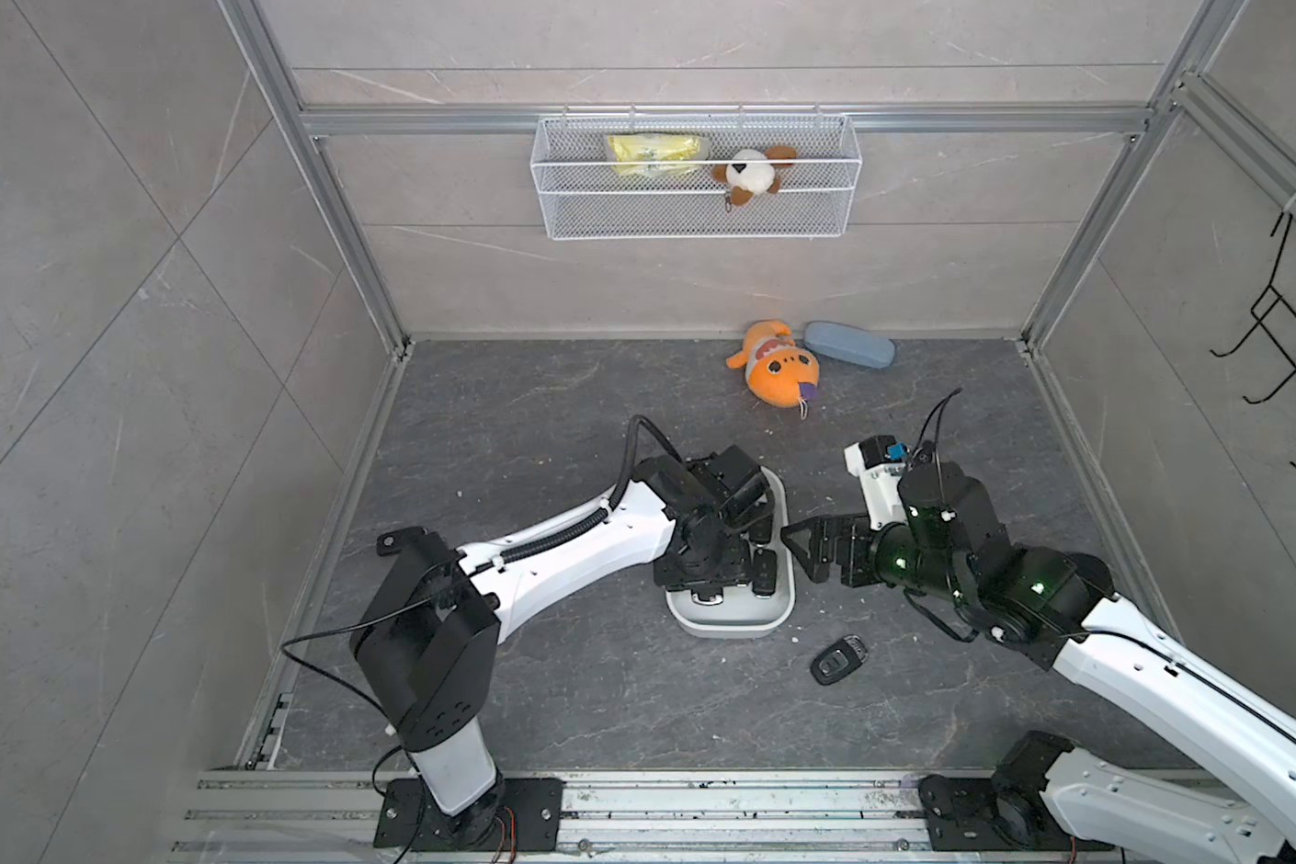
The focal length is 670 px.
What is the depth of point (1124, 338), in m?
1.024
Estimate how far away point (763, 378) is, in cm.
108.2
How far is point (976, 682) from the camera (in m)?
0.847
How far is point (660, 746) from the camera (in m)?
0.801
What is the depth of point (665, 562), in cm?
75.8
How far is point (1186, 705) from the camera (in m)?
0.454
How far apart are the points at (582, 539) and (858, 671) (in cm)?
51.0
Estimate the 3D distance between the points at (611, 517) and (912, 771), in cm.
52.9
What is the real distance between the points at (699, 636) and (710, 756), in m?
0.142
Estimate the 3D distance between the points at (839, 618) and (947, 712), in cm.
16.5
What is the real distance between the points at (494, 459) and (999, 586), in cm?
76.8
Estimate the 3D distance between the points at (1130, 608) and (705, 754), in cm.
50.1
